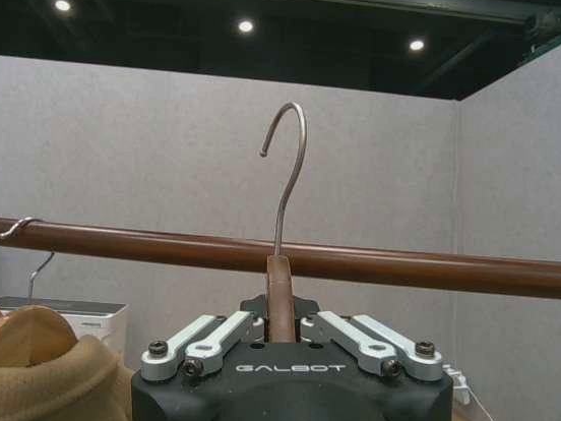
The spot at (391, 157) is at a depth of 2.02 meters.
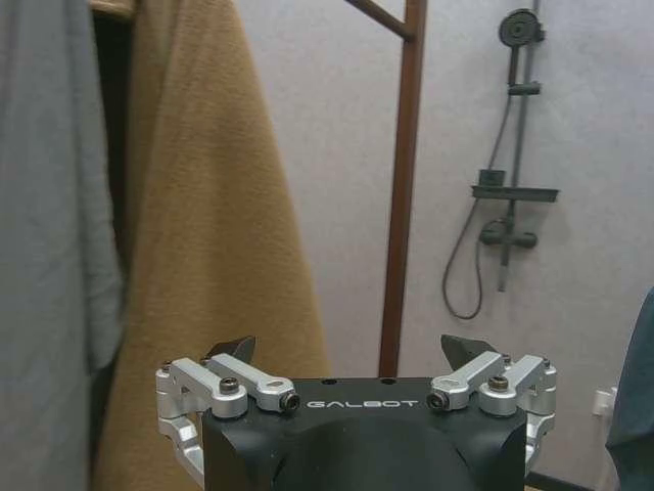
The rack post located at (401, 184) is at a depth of 0.88 meters.
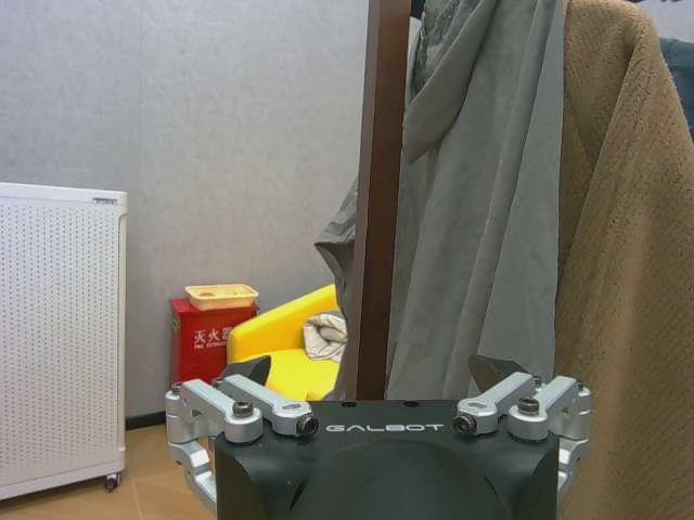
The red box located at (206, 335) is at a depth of 1.70 meters.
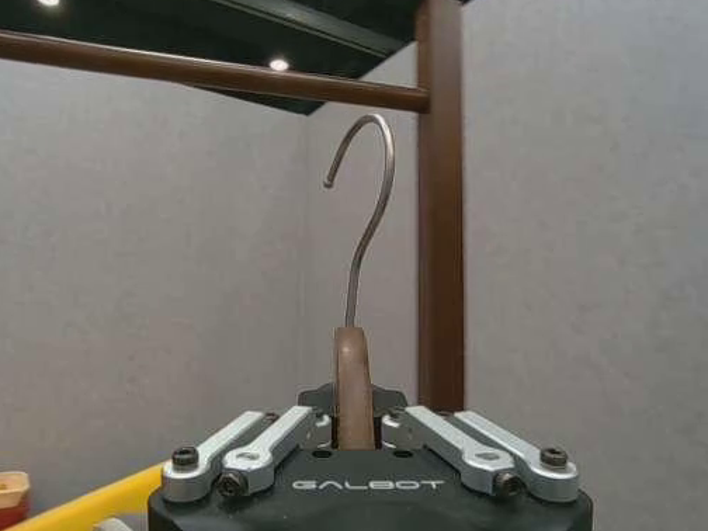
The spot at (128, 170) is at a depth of 1.61 meters.
